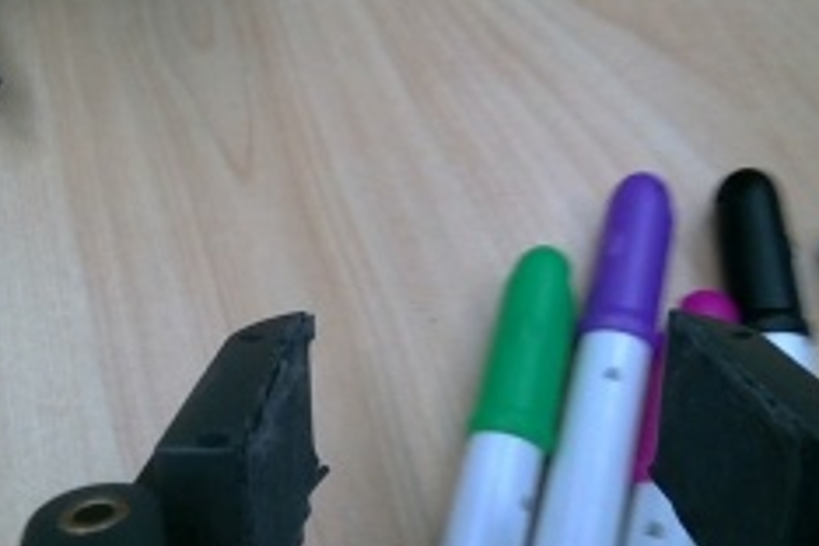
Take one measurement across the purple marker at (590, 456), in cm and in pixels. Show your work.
True span ≈ 1.4 cm
Endpoints: (557, 450), (629, 464)
Span in the image = √((629 - 557)² + (464 - 450)²) = 73 px
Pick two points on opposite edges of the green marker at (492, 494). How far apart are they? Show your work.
True span ≈ 1.4 cm
Endpoints: (459, 486), (534, 504)
Span in the image = √((534 - 459)² + (504 - 486)²) = 77 px
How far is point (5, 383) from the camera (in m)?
0.16
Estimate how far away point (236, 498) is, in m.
0.07
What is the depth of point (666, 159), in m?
0.20
